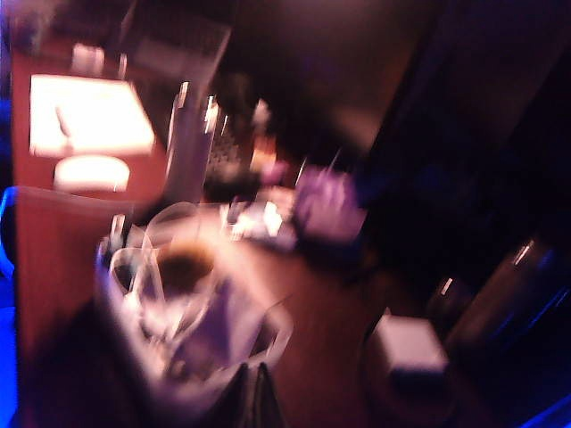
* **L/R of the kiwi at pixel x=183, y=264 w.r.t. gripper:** left
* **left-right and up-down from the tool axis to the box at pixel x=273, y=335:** 1.5cm left and 26.0cm down
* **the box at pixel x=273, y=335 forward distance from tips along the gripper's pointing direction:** 24.1cm
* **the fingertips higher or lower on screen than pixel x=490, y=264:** lower
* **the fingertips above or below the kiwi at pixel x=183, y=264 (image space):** below
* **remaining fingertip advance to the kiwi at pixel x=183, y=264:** 30.5cm
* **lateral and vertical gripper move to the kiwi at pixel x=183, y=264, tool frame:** 12.2cm left and 21.6cm down
